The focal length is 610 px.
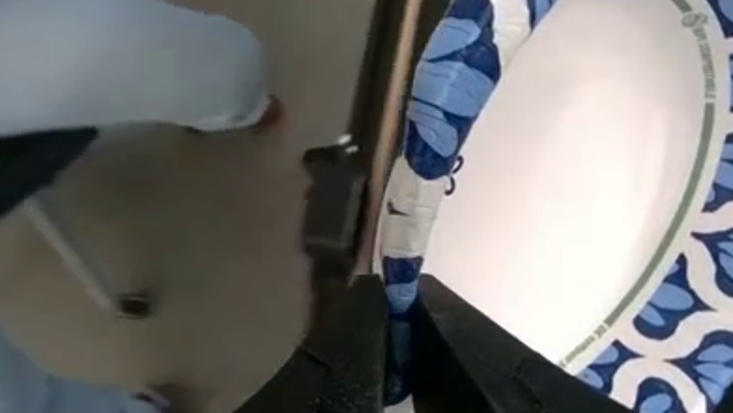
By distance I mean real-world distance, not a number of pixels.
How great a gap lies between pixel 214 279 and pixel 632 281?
1.035 m

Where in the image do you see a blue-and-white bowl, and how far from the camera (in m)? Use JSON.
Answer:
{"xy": [634, 152], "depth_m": 0.166}

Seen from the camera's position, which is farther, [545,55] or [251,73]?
[251,73]

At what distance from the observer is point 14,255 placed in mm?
1186

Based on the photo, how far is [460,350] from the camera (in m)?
0.076

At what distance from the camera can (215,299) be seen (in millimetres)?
1129

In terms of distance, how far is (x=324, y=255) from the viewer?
0.299 metres

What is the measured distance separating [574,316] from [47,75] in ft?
2.041

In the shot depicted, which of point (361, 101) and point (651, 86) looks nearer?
point (651, 86)

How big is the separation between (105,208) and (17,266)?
0.207m

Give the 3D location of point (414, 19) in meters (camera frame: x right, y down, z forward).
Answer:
(0.029, -0.116, 0.379)

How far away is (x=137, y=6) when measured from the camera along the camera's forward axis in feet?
2.207

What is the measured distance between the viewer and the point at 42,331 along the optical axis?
114.5 cm

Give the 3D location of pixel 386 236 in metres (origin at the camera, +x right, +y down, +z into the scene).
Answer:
(0.003, 0.005, 0.096)

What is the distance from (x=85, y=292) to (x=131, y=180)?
0.235 metres

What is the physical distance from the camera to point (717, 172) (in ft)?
0.562

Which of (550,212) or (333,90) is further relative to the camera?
(333,90)

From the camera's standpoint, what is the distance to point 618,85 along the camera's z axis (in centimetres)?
15.5
